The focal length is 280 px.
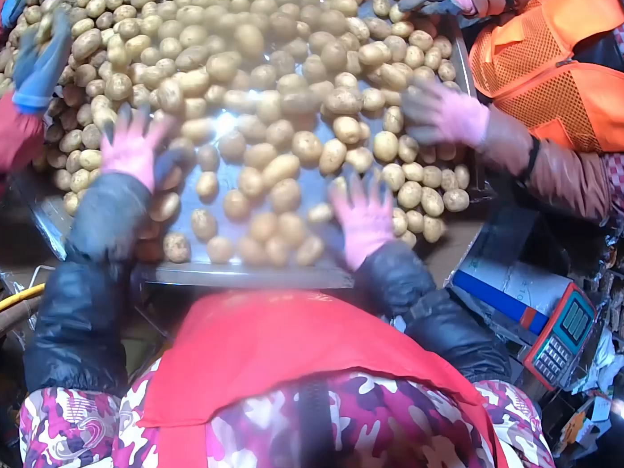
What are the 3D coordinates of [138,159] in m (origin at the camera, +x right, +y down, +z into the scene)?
(-0.235, -0.105, 0.314)

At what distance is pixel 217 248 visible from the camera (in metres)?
0.44

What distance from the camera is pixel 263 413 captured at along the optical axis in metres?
0.13

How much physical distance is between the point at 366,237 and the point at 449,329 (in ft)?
0.62

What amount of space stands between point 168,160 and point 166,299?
17.12 inches

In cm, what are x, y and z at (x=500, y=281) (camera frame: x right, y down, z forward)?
(70.4, 17.1, 83.5)

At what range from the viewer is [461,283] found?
936 mm

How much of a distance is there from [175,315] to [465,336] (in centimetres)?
64.2

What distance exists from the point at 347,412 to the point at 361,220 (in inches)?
13.06

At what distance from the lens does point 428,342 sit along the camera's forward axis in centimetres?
32.3

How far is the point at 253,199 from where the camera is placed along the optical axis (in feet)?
1.44

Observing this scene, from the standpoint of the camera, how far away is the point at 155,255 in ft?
1.37

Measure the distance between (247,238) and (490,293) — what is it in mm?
862

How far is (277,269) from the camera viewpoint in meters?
0.46

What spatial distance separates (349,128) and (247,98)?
171 mm

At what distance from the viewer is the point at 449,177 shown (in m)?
0.50

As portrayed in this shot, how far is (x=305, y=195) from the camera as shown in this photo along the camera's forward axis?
19.36 inches

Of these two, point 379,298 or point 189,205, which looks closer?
point 379,298

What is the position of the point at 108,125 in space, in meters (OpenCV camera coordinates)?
(-0.298, -0.165, 0.304)
